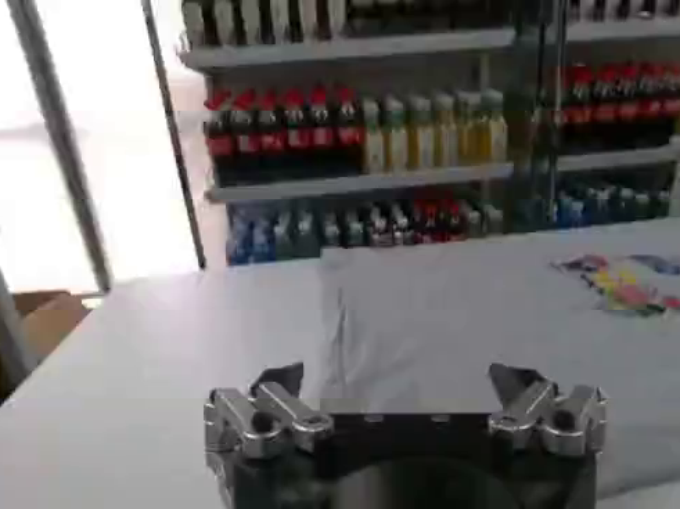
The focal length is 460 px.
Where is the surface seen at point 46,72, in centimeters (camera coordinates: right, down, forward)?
(-108.1, -67.3, 176.4)

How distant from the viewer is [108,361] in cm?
41.4

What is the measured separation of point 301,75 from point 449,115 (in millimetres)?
537

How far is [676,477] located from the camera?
0.240 m

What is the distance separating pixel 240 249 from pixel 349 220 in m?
0.344

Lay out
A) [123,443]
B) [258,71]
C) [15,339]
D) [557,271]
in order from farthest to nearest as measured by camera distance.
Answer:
[258,71], [15,339], [557,271], [123,443]

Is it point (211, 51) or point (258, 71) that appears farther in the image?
point (258, 71)

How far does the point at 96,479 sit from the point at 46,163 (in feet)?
6.517

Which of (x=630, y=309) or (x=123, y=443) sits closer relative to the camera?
(x=123, y=443)

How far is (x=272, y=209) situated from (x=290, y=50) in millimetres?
523

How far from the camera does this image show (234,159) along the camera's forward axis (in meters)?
1.310

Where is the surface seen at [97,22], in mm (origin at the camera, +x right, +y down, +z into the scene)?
(-884, -849, 1737)

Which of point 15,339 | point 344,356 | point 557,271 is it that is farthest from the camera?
point 15,339

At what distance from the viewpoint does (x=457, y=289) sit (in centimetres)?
47.3

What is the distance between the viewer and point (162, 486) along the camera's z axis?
278mm

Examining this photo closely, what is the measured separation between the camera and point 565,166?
4.287 ft

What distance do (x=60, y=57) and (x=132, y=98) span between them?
275mm

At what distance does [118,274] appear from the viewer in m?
2.077

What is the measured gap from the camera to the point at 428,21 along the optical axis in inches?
48.71

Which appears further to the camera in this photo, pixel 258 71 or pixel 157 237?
pixel 157 237

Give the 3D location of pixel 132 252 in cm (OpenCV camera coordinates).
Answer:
(-89.8, -0.9, 204.7)

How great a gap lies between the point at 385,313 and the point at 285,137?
943mm

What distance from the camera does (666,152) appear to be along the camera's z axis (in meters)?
1.278
